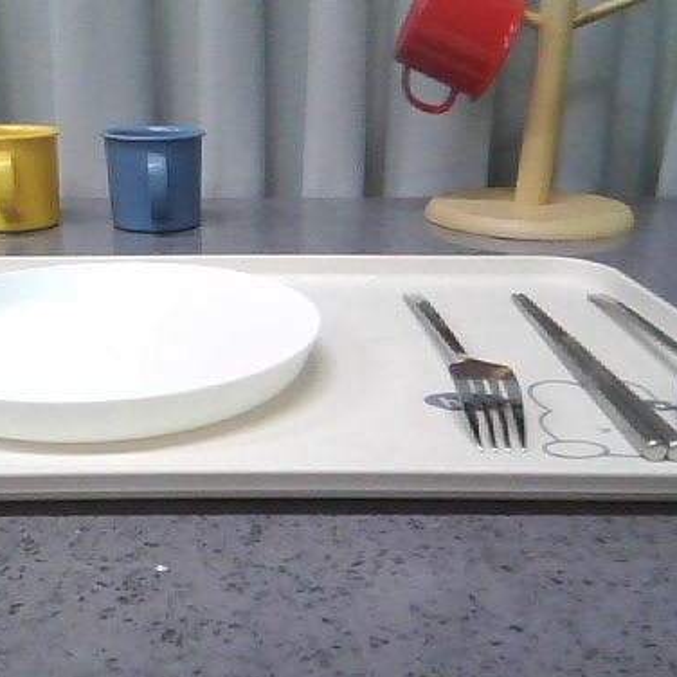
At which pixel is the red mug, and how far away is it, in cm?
(463, 44), 60.5 cm
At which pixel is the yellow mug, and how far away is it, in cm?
(9, 170), 60.6 cm
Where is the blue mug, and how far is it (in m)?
(155, 168), 0.605 m
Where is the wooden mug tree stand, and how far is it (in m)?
(532, 213), 0.662 m
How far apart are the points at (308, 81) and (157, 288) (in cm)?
37.6
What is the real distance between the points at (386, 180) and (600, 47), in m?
0.202
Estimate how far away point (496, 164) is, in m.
0.824
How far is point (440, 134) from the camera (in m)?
0.755
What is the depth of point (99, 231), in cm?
78.1
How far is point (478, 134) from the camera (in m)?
0.751
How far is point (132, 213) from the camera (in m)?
0.632
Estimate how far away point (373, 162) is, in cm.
82.2
